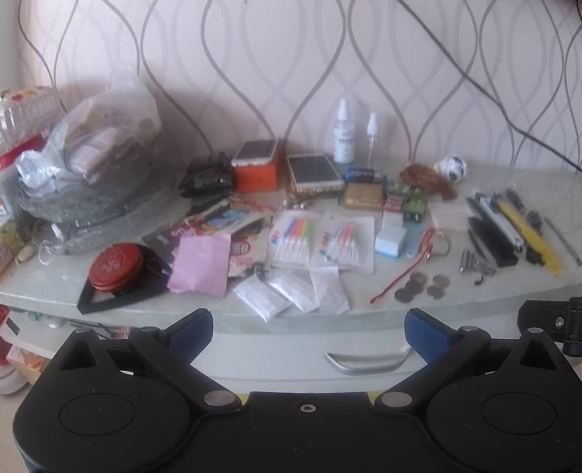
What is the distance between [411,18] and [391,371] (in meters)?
0.615

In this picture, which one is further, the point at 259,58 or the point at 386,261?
the point at 259,58

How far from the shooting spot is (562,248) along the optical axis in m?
0.313

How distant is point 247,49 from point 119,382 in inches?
22.80

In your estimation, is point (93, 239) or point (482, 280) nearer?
point (482, 280)

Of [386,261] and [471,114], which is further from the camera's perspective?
[471,114]

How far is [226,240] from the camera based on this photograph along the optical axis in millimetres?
362

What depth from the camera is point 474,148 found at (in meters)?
0.560

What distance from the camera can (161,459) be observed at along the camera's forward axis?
40mm

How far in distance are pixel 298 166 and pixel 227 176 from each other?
13.7cm

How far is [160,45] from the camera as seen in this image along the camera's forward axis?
1.549ft

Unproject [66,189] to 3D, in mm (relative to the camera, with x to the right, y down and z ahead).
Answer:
(-332, -69, 346)

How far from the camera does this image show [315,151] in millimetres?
592

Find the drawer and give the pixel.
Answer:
(302,355)

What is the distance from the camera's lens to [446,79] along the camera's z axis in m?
0.489

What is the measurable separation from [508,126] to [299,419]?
0.736 meters

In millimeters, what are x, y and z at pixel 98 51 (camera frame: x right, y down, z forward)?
(-427, -400, 460)

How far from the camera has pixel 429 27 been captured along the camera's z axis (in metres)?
0.436
